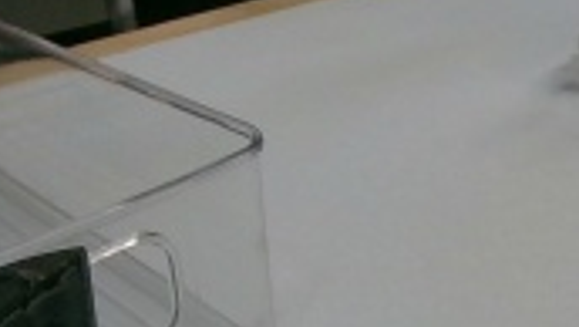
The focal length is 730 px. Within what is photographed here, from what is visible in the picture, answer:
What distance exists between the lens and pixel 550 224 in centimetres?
28.8

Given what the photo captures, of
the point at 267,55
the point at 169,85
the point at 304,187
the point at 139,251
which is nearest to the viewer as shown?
the point at 139,251

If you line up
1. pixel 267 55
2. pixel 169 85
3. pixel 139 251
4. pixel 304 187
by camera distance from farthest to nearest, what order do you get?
1. pixel 267 55
2. pixel 169 85
3. pixel 304 187
4. pixel 139 251

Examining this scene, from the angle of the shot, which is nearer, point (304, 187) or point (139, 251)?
point (139, 251)

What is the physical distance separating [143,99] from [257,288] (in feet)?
0.220

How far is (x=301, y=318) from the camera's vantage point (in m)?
0.245

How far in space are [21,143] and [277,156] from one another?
11.0 cm

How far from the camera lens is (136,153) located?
0.243 m

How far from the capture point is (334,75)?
0.454 m

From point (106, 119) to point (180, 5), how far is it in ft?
5.131

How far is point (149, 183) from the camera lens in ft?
0.799

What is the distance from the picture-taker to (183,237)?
0.177 metres

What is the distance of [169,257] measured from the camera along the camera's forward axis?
0.174 metres

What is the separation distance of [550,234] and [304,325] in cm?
11.0

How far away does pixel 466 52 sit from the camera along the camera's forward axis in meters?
0.482

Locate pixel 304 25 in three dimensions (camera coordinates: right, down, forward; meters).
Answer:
(0.013, -0.099, 0.550)

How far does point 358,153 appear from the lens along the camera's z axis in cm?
35.8

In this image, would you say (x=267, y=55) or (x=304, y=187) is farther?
(x=267, y=55)

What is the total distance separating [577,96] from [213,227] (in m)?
0.296

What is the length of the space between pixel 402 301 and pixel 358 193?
8.0 centimetres

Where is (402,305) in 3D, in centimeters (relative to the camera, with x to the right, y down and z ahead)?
(3.9, 4.9, 24.9)

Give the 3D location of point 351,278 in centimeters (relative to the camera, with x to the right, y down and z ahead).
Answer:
(2.3, 4.2, 26.5)

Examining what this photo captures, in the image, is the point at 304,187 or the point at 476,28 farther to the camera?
the point at 476,28
